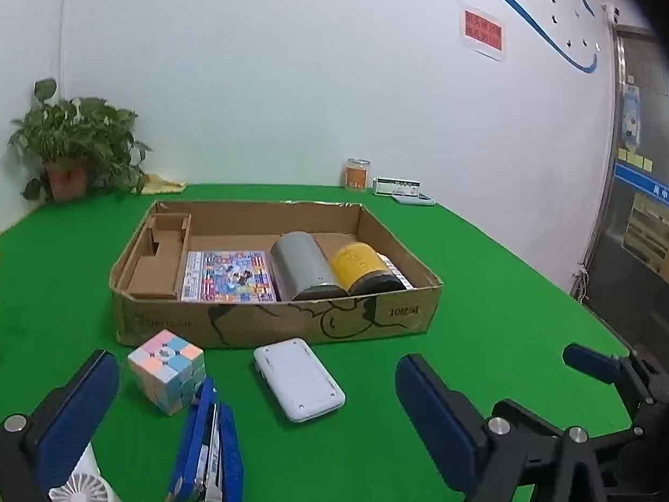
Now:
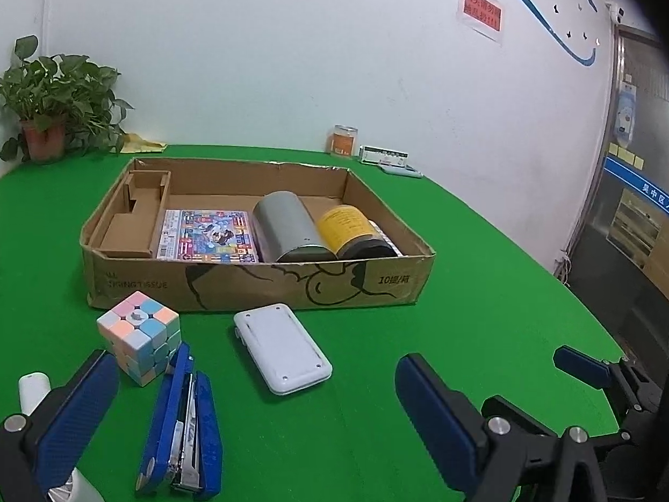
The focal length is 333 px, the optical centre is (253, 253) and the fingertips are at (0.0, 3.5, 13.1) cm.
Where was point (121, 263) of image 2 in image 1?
[148, 304]
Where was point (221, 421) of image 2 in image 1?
[242, 446]
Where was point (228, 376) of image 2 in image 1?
[249, 406]
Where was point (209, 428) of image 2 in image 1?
[231, 452]
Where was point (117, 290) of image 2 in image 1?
[146, 329]
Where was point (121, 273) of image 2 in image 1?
[149, 314]
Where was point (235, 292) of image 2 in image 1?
[255, 329]
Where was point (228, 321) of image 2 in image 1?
[248, 355]
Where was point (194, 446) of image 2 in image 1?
[217, 467]
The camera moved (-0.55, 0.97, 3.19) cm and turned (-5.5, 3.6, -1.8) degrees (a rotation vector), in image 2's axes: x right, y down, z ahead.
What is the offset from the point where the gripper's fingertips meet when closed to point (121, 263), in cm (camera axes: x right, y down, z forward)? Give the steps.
Same point in image 1: (148, 304)
Lens distortion: small
With the camera's turn undone = (148, 304) rotated by (5.5, -3.6, 1.8) degrees = (125, 269)
Parallax in y = 269 - 263 = 6 px, too small to triangulate
Estimated depth: about 33.4 cm
Right of the camera: about -14.0 cm
Down from the camera: about 1.0 cm
Offset = (right, down, depth) - fingertips = (-14.0, 1.0, 33.4) - (0.0, 3.5, 13.1) = (-14.0, -2.5, 20.3) cm
Between the fingers? no
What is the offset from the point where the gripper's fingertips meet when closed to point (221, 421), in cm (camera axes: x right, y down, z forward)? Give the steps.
Same point in image 1: (242, 446)
Lens distortion: too large to triangulate
Estimated depth: about 27.0 cm
Right of the camera: about -2.9 cm
Down from the camera: about 15.0 cm
Offset = (right, down, depth) - fingertips = (-2.9, 15.0, 27.0) - (0.0, 3.5, 13.1) = (-2.9, 11.5, 13.9) cm
Between the fingers? no
